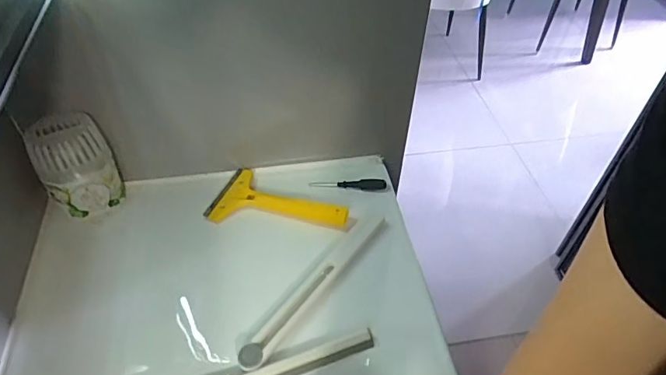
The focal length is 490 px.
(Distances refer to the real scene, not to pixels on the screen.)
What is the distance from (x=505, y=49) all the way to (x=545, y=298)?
51.47 inches

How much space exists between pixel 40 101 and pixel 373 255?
0.47 meters

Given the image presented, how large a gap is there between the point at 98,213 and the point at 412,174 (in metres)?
1.41

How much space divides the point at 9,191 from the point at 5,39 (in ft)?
1.01

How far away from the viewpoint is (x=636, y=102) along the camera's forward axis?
2.36 m

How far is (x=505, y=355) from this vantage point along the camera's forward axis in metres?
1.43

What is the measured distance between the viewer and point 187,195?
0.72 metres

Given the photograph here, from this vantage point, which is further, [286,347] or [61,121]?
[61,121]

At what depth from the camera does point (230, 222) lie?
0.71 metres

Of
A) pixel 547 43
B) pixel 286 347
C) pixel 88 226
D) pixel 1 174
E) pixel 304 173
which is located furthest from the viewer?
pixel 547 43

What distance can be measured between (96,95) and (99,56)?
0.208 feet

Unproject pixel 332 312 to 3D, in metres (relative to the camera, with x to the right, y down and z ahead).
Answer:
(-0.001, 0.154, 0.597)

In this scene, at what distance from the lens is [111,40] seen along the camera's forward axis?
1.873 ft

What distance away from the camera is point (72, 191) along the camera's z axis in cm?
63.8

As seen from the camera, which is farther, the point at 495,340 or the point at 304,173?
the point at 495,340

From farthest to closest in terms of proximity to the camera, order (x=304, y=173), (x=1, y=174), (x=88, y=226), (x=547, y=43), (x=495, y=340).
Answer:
(x=547, y=43) → (x=495, y=340) → (x=304, y=173) → (x=88, y=226) → (x=1, y=174)

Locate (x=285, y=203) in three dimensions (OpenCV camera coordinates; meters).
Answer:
(-0.069, 0.023, 0.704)

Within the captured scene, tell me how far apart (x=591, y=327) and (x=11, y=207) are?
66.2 centimetres

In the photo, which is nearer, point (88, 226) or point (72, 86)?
point (72, 86)

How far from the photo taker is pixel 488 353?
1.43 metres

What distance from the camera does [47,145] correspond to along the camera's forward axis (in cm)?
59.1

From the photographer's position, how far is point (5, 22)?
15.54 inches

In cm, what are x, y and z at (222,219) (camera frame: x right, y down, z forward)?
(-16.1, 4.6, 70.8)
